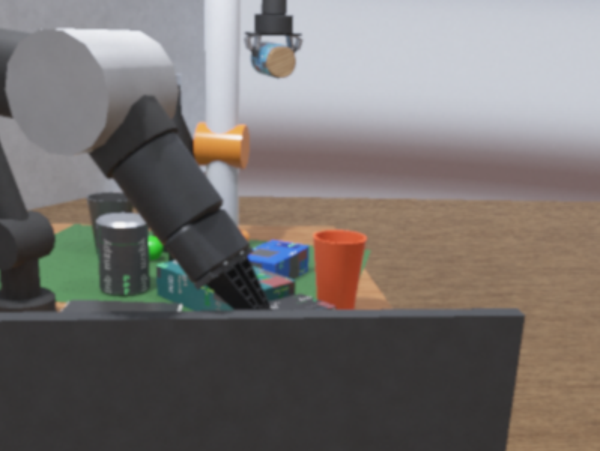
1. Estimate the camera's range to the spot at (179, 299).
115.0 cm
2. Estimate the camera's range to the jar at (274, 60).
174.7 cm
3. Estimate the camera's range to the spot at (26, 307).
103.2 cm
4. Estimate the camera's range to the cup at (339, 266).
110.6 cm
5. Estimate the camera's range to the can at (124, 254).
116.0 cm
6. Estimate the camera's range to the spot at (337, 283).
111.4 cm
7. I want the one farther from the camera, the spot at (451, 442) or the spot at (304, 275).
the spot at (304, 275)
